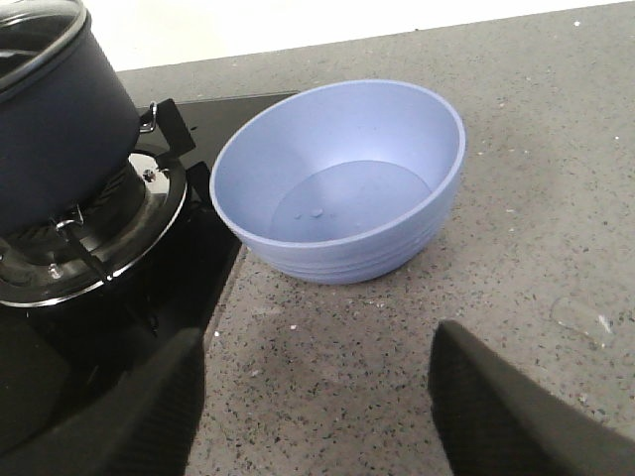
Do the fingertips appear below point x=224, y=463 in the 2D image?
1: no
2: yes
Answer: 1: no
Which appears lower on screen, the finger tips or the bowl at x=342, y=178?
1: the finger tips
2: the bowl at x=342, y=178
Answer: 1: the finger tips
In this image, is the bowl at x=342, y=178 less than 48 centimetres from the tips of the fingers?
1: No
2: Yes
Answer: 2: Yes
